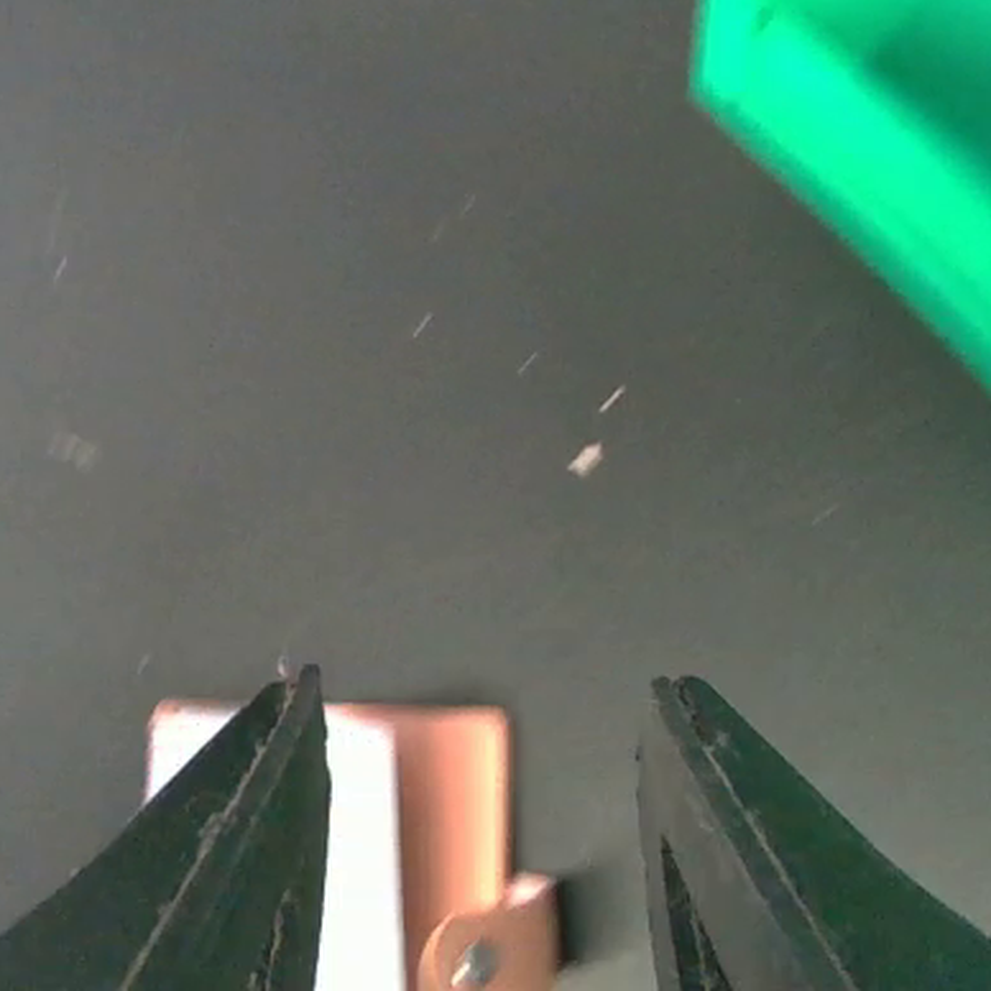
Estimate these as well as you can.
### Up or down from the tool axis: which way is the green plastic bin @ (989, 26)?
up

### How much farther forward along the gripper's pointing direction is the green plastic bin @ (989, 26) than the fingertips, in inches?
6.7

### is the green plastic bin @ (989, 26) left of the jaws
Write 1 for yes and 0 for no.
0

